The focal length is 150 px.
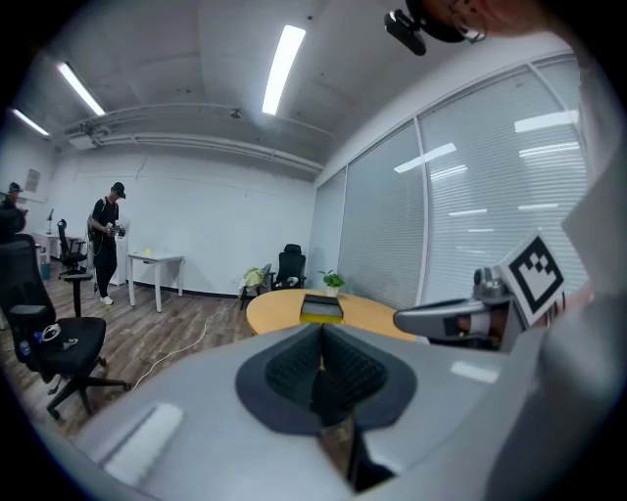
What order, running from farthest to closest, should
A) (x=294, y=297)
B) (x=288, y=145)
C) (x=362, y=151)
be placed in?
(x=288, y=145) > (x=362, y=151) > (x=294, y=297)

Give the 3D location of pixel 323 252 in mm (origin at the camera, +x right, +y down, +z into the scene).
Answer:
(122, 53, 2287)

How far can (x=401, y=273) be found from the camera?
1.036 meters

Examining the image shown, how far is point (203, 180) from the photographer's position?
7.515 ft

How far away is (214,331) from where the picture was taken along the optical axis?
1.412 meters

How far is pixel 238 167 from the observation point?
8.394 ft

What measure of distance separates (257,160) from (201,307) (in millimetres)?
2951

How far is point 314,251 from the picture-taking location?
2610 mm

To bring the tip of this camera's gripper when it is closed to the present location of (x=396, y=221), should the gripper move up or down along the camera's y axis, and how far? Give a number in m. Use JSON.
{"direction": "up", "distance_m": 0.287}

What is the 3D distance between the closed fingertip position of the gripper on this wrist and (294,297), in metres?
0.994

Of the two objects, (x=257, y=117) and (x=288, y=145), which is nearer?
(x=257, y=117)

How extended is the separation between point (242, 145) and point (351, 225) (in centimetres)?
224.5

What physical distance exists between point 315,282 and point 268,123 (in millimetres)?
3023

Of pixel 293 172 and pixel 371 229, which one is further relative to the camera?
pixel 293 172

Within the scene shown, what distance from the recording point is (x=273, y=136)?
252.8 cm

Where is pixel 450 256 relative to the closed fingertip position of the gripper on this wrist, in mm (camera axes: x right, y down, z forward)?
(810, -9, 608)

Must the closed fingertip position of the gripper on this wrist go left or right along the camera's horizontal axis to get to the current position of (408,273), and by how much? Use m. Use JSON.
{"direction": "right", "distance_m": 0.671}

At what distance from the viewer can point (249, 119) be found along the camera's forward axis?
207.3cm

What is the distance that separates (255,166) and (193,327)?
298.2 centimetres

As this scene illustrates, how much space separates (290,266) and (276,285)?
51.9 cm

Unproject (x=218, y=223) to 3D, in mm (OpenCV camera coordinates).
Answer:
(-1819, -489, 2461)

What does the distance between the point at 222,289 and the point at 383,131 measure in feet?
11.395

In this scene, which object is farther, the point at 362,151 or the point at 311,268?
the point at 311,268

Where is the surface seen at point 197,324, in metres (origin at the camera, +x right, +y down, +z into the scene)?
(-1.482, 0.939, 1.436)

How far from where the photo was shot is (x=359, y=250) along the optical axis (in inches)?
60.39

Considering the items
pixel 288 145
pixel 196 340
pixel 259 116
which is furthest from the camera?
pixel 288 145

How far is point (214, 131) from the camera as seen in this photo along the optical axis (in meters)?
2.149
